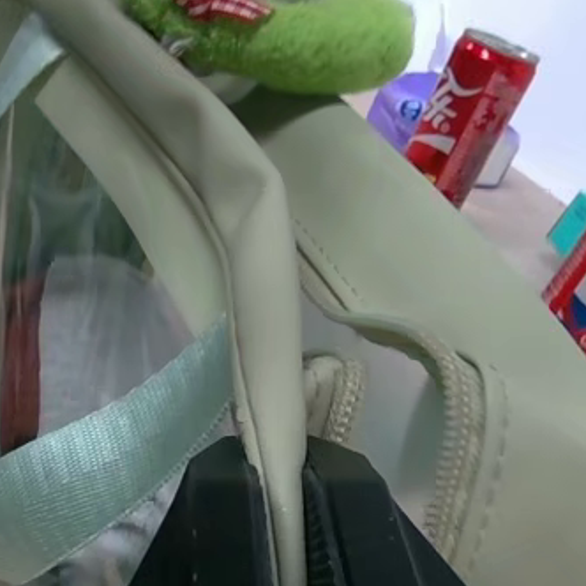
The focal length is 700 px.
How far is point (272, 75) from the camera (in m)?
0.146
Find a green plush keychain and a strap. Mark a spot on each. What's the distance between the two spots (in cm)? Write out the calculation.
Green plush keychain: at (232, 22), depth ≈ 14.2 cm
Strap: at (7, 516), depth ≈ 12.6 cm
Offset across the image ≈ 10.6 cm
Depth offset = 14.2 - 12.6 = 1.6 cm
Straight-line distance = √(offset across the image² + depth offset²) = √(10.6² + 1.6²) = 10.7 cm
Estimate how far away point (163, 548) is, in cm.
7.3
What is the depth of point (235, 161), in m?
0.123
